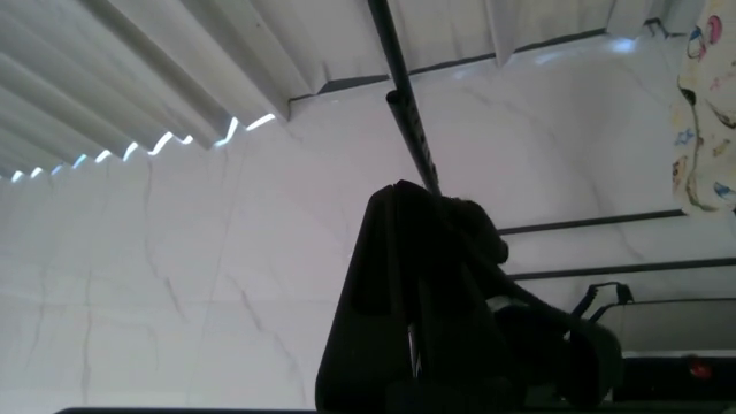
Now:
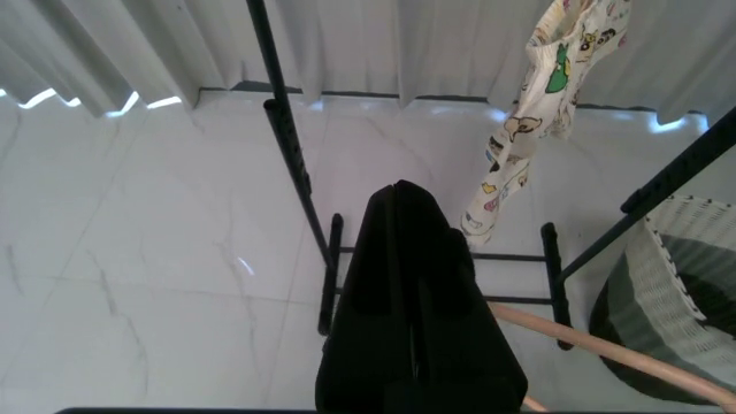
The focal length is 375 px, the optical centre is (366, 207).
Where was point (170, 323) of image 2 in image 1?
[312, 333]
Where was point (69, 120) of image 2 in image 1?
[186, 156]
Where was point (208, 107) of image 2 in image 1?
[301, 117]
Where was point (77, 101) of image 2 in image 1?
[190, 138]
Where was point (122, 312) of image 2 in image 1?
[267, 326]
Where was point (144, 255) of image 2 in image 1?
[274, 271]
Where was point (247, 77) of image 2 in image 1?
[331, 77]
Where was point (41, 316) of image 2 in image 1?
[203, 337]
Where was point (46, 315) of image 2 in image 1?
[207, 336]
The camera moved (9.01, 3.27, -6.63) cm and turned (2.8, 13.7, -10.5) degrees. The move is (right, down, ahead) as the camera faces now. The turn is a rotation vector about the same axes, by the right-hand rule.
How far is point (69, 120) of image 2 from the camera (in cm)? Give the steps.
Match in image 1: (186, 156)
Lens distortion: small
Corrected for the turn = (186, 156) rotated by (-2.8, -13.7, 10.5) degrees = (75, 122)
Parallax in x = 75 − 69 = 6 px, too small to triangulate
Estimated depth ≈ 162.0 cm
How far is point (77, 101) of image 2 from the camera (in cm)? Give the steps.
Match in image 1: (190, 138)
Lens distortion: small
Corrected for the turn = (190, 138) rotated by (-2.8, -13.7, 10.5) degrees = (85, 103)
Parallax in x = 85 − 77 = 8 px, too small to triangulate
Estimated depth ≈ 166.5 cm
